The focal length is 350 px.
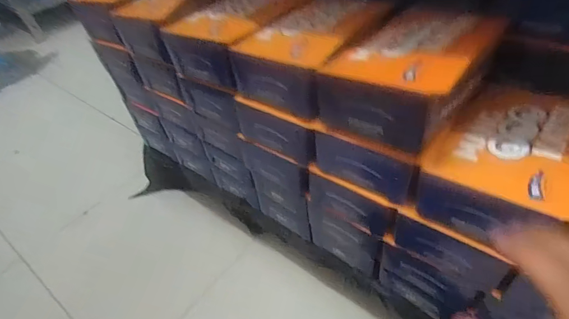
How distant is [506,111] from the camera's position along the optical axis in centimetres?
34.6

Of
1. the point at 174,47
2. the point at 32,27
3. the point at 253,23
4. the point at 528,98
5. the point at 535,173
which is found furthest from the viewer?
the point at 32,27

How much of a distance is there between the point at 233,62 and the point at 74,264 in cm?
80.7

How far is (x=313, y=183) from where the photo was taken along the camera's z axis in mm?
444

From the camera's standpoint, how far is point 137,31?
51.0 centimetres

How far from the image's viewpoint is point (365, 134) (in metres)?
0.33

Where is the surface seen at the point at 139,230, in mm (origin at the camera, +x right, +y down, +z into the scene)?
(-395, 196, 1001)

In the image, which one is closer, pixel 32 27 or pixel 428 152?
pixel 428 152

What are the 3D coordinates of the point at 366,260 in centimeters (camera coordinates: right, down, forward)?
(11.2, 13.8, 47.7)

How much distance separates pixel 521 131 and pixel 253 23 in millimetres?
309

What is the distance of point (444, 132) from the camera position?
0.33 m

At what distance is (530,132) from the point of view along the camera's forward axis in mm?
313

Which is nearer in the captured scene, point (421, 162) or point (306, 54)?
point (421, 162)

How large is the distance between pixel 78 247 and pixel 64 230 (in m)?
0.05

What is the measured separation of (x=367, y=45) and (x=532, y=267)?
0.24 m

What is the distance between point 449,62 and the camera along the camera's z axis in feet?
0.91

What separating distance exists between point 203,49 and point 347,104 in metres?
0.20

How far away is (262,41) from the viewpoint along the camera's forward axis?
382mm

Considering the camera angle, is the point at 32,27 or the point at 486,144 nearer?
the point at 486,144

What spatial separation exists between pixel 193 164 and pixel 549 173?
0.59m

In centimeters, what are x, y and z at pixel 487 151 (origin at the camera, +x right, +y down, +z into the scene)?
(18.4, -0.7, 30.8)

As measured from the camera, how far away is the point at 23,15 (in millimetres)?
1723

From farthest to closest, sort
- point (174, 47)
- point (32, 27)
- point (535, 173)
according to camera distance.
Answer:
point (32, 27)
point (174, 47)
point (535, 173)
